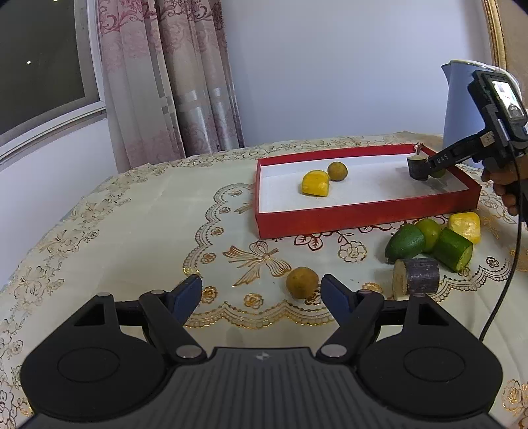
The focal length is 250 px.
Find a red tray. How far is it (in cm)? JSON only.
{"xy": [284, 212], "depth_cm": 25.8}
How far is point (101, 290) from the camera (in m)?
0.236
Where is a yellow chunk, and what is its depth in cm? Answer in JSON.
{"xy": [316, 181], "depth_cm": 33.4}
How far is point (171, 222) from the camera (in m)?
0.346
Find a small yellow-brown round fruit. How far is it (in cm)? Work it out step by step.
Location: (303, 280)
Opposite edges: (290, 293), (313, 271)
Apparent size = √((313 − 290)² + (293 − 271)²) = 32 px
Actual size ≈ 2.6 cm
Distance = focal length × actual size ÷ apparent size = 250 × 2.6 ÷ 32 = 20.3 cm
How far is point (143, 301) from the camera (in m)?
0.091
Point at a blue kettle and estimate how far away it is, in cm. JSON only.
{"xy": [457, 115], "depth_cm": 36.6}
